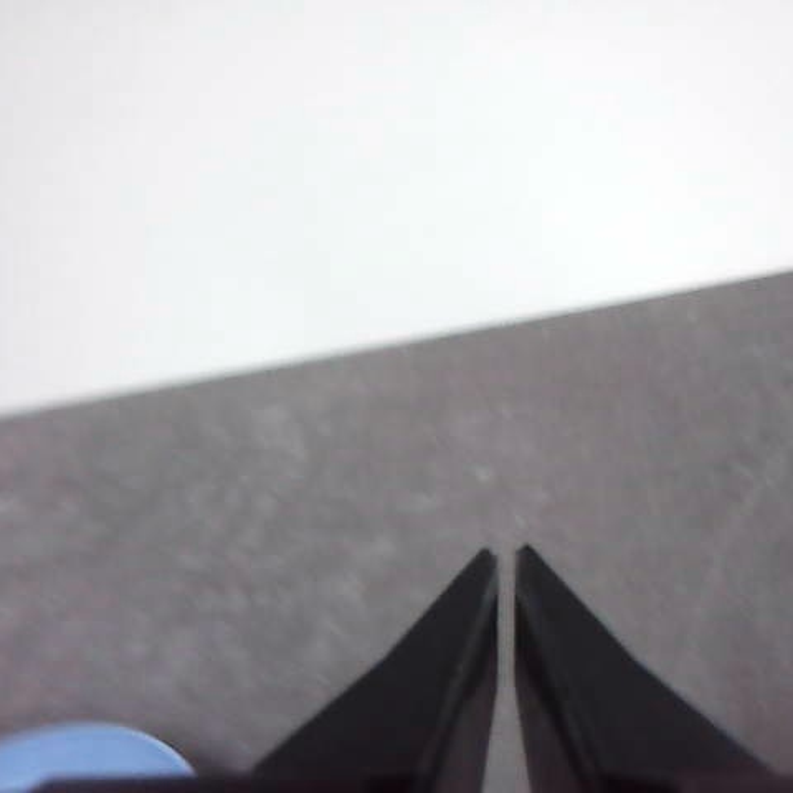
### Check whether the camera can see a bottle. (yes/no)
no

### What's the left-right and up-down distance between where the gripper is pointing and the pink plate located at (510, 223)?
The camera can't see the pink plate from here.

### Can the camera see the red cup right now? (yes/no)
no

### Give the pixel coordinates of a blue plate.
(66, 757)

